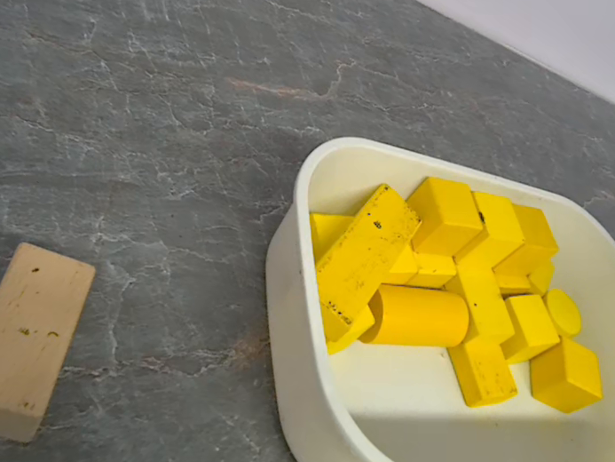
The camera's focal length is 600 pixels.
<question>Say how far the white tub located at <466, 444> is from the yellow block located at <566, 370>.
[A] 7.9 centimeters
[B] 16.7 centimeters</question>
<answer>A</answer>
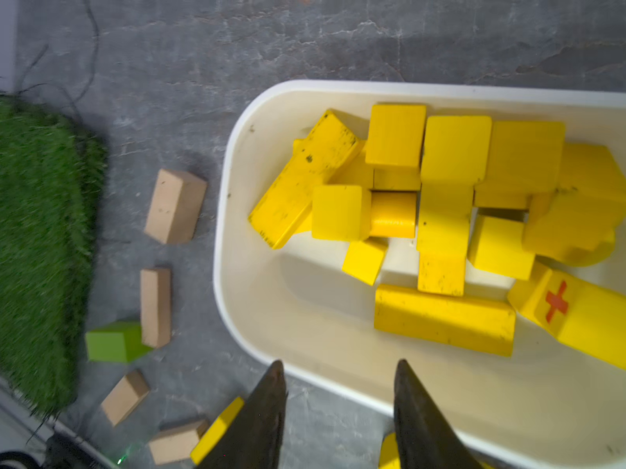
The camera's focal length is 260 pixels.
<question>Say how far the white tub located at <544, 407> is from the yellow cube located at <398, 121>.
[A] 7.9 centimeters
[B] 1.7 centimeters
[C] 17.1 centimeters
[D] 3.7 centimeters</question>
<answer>C</answer>
